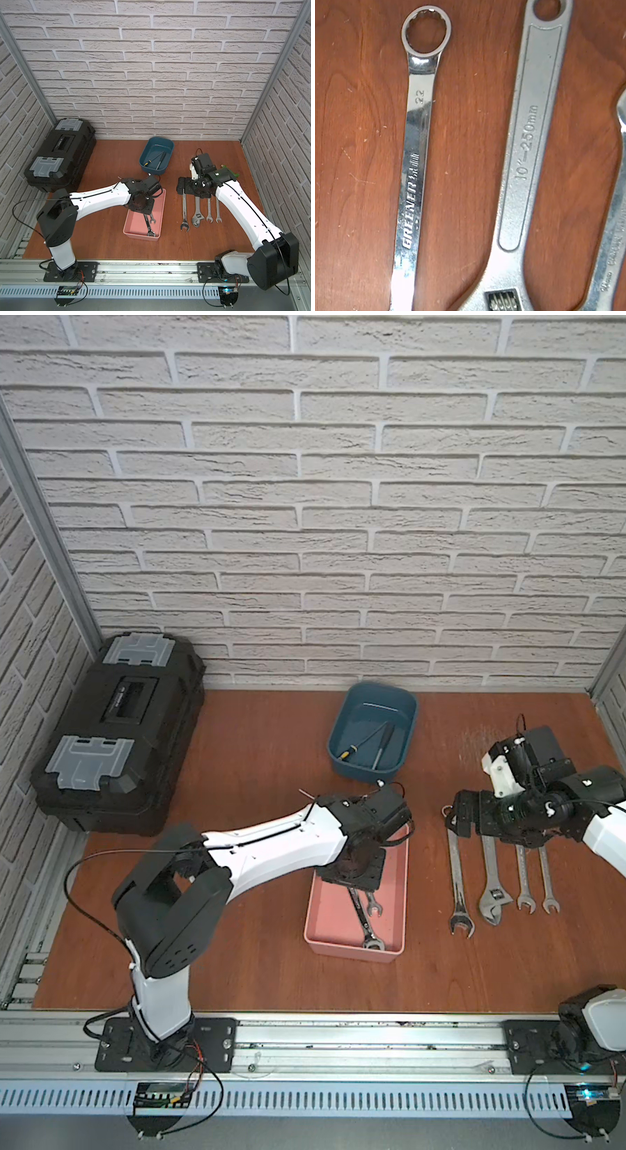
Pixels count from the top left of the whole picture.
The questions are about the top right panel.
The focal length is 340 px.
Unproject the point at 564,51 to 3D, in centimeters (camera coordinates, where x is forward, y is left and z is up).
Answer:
(24.1, -5.1, 5.9)

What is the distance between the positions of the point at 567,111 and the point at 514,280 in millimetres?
107

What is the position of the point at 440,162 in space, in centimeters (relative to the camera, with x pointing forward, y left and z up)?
(24.6, 2.2, -0.4)

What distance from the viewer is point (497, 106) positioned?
0.810 feet

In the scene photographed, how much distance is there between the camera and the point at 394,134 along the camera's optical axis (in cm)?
24.3

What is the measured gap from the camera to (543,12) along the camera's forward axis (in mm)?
244

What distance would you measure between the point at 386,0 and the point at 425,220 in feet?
0.490

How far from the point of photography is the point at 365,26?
23.7 centimetres

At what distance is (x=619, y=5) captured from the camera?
9.76 inches

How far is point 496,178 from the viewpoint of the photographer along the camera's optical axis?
0.250 meters

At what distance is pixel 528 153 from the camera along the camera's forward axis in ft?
0.794

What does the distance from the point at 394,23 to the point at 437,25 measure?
3.0 cm

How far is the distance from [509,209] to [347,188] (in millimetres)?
113

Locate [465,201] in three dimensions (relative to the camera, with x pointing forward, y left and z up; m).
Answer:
(0.250, 0.005, -0.030)

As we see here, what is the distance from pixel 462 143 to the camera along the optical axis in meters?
0.247

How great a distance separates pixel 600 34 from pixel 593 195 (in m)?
0.092

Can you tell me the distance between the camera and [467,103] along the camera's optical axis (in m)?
0.245

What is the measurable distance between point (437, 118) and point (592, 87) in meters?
0.093
